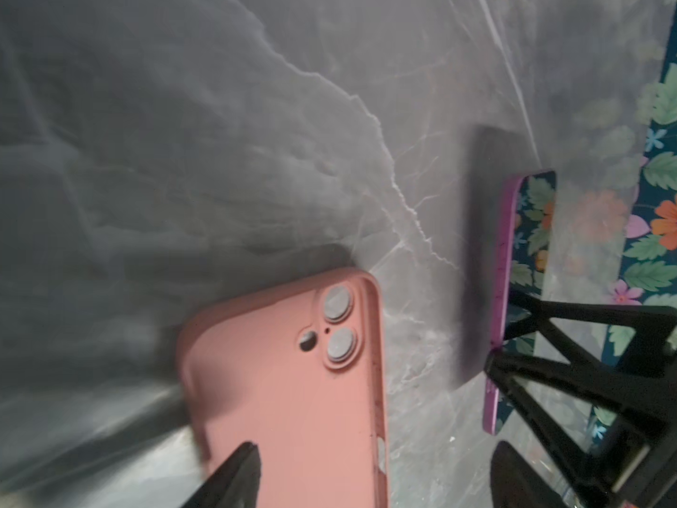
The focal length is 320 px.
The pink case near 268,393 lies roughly 47 mm from the fingertips.
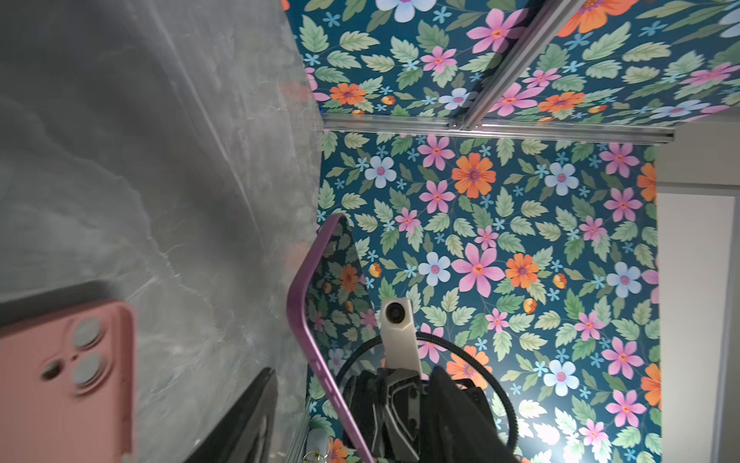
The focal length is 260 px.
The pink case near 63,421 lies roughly 140 mm from the fingertips.
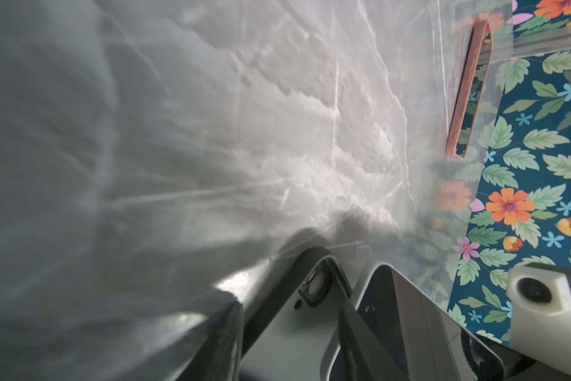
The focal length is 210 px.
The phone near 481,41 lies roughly 345 mm from the fingertips.
